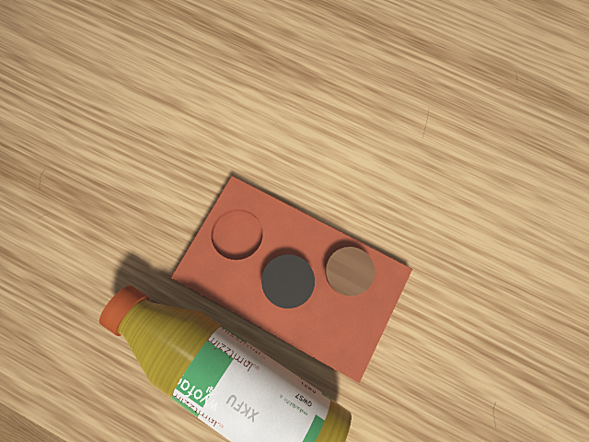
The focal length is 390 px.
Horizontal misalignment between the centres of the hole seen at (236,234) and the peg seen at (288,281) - 51 mm
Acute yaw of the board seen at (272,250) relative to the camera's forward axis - 61 degrees
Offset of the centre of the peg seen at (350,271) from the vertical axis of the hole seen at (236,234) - 85 mm
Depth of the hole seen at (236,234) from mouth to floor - 7 mm
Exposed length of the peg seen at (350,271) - 8 mm
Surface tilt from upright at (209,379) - 88 degrees
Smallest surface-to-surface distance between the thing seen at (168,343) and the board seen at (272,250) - 12 mm
